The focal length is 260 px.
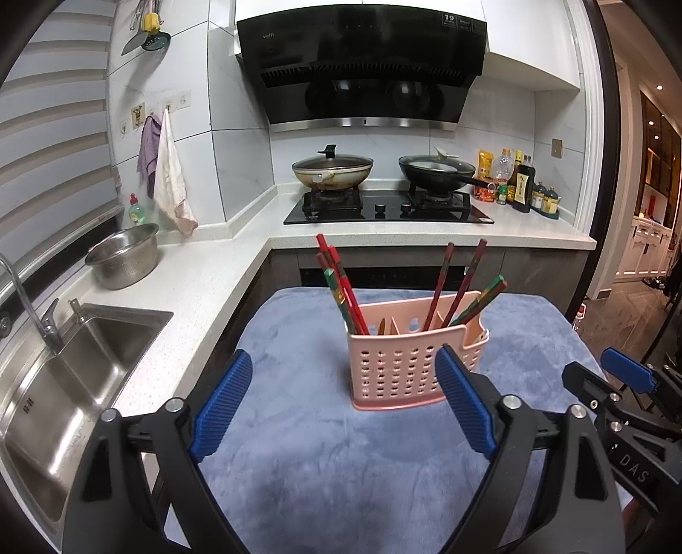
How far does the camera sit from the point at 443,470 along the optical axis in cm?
24.0

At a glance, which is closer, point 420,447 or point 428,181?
point 420,447

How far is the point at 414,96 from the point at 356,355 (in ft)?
3.603

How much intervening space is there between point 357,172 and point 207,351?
2.514ft

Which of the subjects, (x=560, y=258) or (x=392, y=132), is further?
(x=392, y=132)

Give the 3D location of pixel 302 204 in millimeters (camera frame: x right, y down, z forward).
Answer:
(-158, -293, 1035)

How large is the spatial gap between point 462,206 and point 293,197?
2.500 ft

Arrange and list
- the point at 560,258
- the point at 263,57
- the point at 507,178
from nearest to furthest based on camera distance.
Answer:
the point at 263,57 < the point at 560,258 < the point at 507,178

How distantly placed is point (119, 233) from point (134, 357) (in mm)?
525

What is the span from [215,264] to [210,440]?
0.651 metres

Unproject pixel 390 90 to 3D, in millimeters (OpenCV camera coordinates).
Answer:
(205, -786, 888)

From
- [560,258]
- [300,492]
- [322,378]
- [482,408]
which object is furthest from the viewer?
[560,258]

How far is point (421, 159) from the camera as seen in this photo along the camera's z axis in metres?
0.933

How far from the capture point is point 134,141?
1.988 ft

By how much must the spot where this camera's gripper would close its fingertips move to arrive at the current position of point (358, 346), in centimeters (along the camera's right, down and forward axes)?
(1.9, 4.2, 15.1)

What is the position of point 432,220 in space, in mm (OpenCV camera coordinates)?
(312, -191, 847)

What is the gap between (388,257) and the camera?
0.813m

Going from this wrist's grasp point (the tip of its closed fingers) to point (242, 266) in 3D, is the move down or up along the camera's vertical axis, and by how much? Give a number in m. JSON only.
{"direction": "up", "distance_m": 0.061}

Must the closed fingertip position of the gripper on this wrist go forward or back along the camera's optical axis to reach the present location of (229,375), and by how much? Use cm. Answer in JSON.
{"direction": "back", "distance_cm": 4.1}

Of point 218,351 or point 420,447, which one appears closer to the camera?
point 420,447

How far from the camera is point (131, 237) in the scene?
66.1 centimetres

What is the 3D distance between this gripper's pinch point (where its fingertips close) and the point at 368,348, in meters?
0.161

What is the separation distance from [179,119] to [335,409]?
0.872 meters

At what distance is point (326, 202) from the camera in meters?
0.993

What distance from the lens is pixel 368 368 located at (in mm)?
303

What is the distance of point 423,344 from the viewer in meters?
0.276

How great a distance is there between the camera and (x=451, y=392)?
9.2 centimetres
